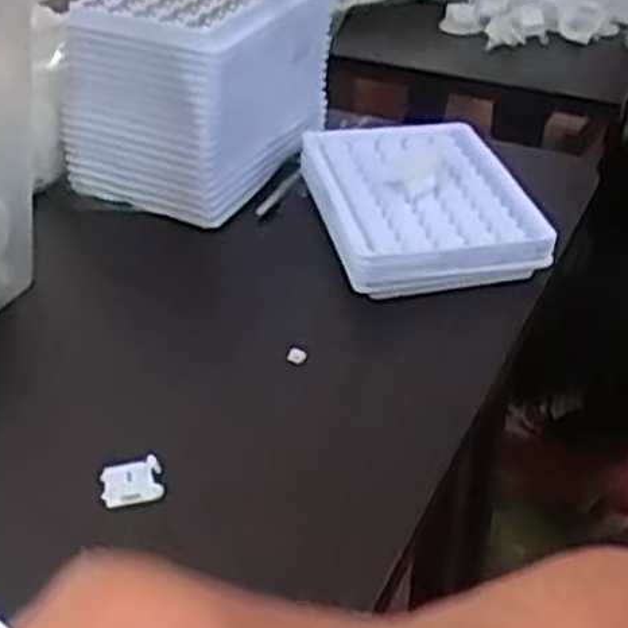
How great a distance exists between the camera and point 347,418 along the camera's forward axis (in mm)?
570

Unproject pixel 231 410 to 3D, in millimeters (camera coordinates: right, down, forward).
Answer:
(-47, 55, 579)

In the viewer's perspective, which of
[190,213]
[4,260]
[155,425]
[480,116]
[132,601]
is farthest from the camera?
[480,116]

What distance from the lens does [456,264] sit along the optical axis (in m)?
0.465

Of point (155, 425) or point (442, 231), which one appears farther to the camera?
point (155, 425)

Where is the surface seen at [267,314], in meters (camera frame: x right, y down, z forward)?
(-0.025, 0.000, 0.542)

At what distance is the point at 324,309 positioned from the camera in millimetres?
536

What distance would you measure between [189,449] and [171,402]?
0.109 ft

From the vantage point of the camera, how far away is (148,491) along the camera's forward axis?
37.2cm

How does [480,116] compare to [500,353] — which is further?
[480,116]

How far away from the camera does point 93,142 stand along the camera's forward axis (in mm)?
534

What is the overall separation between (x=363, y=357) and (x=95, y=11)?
223 mm

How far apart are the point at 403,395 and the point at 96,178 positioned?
0.203m

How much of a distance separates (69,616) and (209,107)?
357 millimetres

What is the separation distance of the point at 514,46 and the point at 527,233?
28.5cm

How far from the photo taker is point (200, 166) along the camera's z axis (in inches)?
19.74

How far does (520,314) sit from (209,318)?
0.166 meters

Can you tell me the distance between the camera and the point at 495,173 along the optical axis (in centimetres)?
51.3

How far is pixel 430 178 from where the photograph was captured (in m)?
0.509

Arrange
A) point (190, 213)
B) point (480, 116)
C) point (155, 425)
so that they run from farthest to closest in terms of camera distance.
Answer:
point (480, 116)
point (155, 425)
point (190, 213)

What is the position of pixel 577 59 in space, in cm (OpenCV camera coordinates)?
(19.8, -19.1, 75.9)

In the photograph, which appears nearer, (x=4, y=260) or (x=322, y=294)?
(x=4, y=260)

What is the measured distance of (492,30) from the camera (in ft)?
2.408
